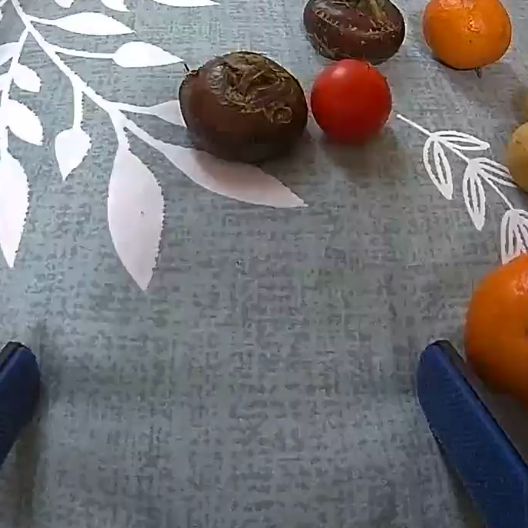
### Is the claim 'the red tomato at (350, 96) is not on the right side of the photo' correct?
a: yes
b: no
b

### To switch this shot from landscape to portrait, suppose you rotate it a quarter turn to the left, counterclockwise. Would the red tomato at (350, 96) then sit above or below the dark brown fruit at (243, 107)?
a: below
b: above
b

